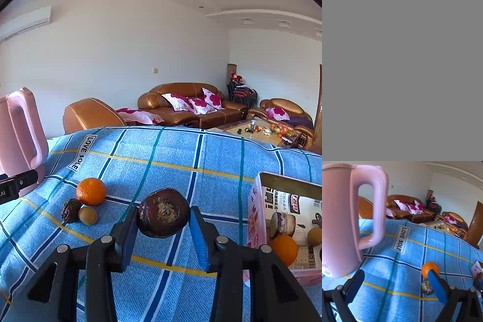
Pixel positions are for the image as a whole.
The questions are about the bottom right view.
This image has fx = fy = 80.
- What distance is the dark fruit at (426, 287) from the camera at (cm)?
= 14.0
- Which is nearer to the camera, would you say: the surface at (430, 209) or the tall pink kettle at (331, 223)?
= tall pink kettle at (331, 223)
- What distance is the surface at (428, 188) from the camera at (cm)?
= 356.8
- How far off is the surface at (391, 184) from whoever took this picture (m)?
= 2.080
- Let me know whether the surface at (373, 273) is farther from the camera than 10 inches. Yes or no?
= no
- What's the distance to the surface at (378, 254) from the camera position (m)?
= 0.204
